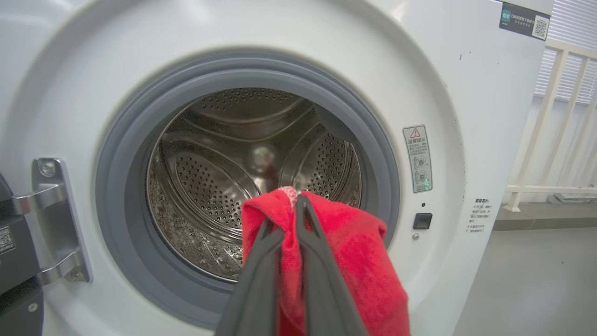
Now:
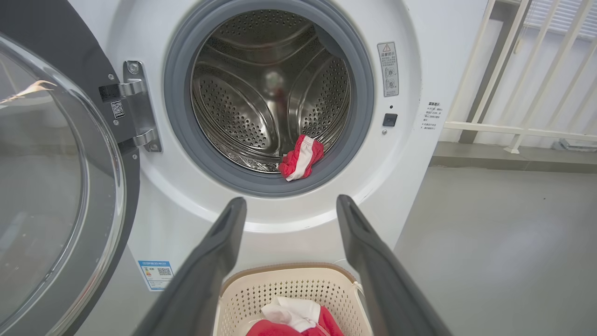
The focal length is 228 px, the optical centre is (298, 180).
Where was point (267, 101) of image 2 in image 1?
[255, 179]
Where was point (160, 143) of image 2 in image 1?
[87, 269]
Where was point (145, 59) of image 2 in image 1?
[66, 156]
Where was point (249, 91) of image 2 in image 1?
[234, 168]
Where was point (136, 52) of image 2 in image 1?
[53, 147]
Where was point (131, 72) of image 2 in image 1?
[44, 174]
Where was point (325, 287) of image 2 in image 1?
out of view
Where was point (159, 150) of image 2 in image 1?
[86, 279]
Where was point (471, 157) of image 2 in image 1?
hidden
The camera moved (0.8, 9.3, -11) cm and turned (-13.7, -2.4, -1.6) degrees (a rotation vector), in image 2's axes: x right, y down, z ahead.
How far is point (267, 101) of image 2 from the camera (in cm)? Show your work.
Same point in image 1: (255, 179)
Lens distortion: small
Corrected for the turn = (255, 179) rotated by (13.7, 2.4, 1.6) degrees = (265, 122)
Parallax in y = 122 − 101 = 21 px
Pixels from centre = 122 − 180 = -58 px
Depth = (focal length × move down − pixels from centre × move ahead) ÷ parallax = (228 × 9.3 − (-58) × (-11)) ÷ 21 = (2120.4 − 638) ÷ 21 = 1482.4 ÷ 21 = 70.6 cm
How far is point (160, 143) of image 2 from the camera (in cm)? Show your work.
Same point in image 1: (87, 269)
Lens distortion: too large to triangulate
Estimated depth ≈ 37.1 cm
